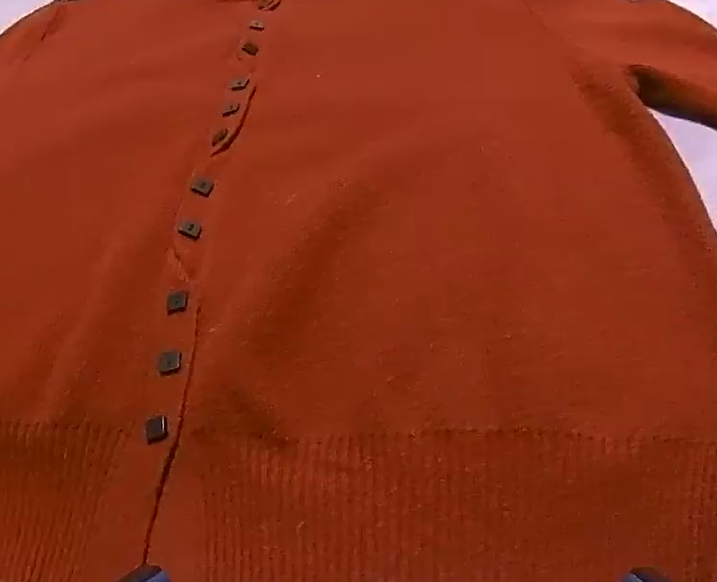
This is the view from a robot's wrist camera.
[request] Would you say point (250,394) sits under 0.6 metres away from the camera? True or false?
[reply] true
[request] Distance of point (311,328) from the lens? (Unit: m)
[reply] 0.290 metres
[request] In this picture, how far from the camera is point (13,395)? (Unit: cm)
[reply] 27.9 centimetres
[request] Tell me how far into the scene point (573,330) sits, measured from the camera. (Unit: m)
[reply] 0.275 metres
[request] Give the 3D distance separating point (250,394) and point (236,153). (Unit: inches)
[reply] 5.9 inches
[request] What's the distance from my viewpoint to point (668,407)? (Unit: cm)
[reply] 24.7 centimetres
